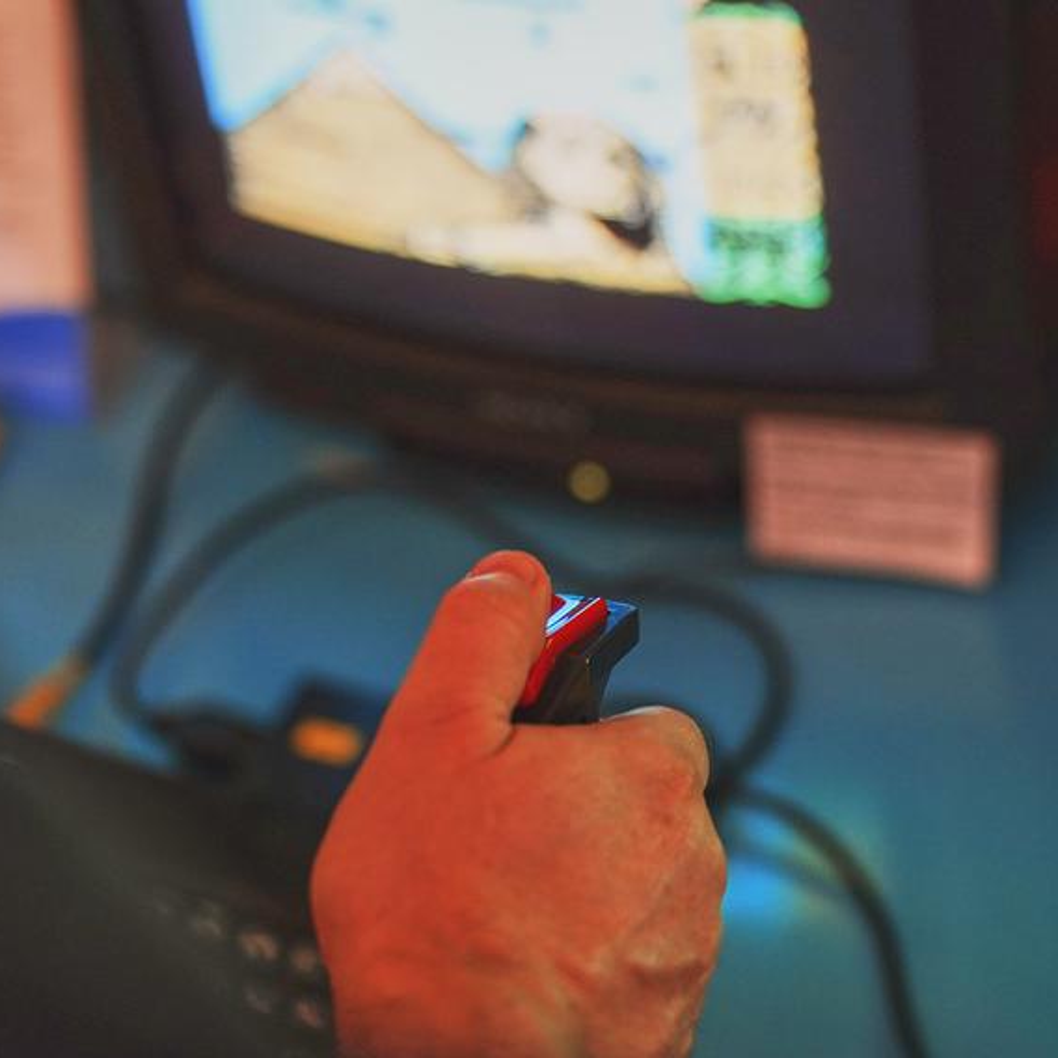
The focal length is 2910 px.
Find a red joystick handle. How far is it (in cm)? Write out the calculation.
Location: (563, 637)
Edges: (520, 706), (591, 598)
Apparent span = √((591 - 520)² + (706 - 598)²) = 129 px
Real span ≈ 3.6 cm
Distance from the camera = focal length · real span / apparent span = 2910 · 3.6 / 129 = 81.2 cm
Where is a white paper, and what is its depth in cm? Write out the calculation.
Location: (874, 498)
Edges: (747, 477), (997, 518)
Apparent span = √((997 - 747)² + (518 - 477)²) = 253 px
Real span ≈ 9.8 cm
Distance from the camera = focal length · real span / apparent span = 2910 · 9.8 / 253 = 112.7 cm
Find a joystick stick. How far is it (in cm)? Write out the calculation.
Location: (576, 660)
Edges: (539, 723), (610, 600)
Apparent span = √((610 - 539)² + (723 - 600)²) = 142 px
Real span ≈ 3.9 cm
Distance from the camera = focal length · real span / apparent span = 2910 · 3.9 / 142 = 79.9 cm
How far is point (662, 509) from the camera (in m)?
1.192
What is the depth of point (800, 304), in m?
1.071
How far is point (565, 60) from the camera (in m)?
1.026
